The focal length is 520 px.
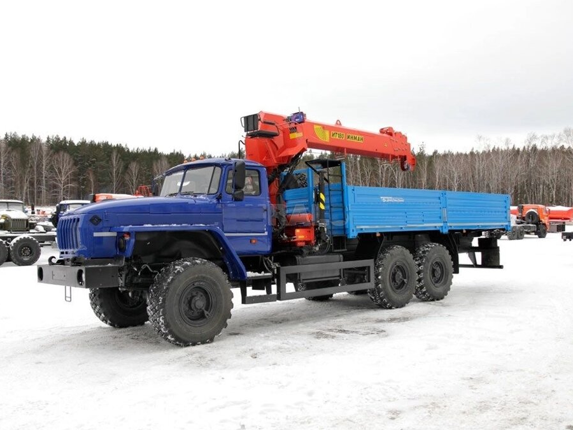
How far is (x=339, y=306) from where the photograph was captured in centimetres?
1026

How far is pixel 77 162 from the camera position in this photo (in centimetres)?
6465

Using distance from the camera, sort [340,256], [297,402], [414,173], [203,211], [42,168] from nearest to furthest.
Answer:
[297,402] < [203,211] < [340,256] < [42,168] < [414,173]

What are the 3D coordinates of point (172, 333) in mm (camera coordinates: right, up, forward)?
(-1457, -1519, 6651)

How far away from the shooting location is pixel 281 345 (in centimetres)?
688

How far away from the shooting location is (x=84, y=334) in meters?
7.86

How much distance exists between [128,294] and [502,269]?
1143 cm

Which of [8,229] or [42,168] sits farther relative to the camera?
[42,168]

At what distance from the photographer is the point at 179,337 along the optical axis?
6714 millimetres

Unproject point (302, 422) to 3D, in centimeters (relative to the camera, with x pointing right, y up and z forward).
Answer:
(13, -169, 424)

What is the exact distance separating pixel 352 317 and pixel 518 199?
67.7 metres

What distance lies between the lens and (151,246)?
7.15 meters

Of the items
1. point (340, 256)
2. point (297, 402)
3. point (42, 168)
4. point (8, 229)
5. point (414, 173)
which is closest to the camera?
point (297, 402)

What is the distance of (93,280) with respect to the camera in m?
6.40

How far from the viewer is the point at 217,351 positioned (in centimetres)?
662

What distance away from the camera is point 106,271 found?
21.3 feet

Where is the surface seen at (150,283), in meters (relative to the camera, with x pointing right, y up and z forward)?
(-1.94, -0.98, 7.41)

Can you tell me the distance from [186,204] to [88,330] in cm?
275

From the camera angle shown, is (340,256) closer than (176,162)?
Yes

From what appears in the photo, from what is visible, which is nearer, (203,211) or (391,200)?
(203,211)

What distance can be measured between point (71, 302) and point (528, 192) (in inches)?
2800

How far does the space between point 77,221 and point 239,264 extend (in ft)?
7.43

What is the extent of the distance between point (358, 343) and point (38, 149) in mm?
64689
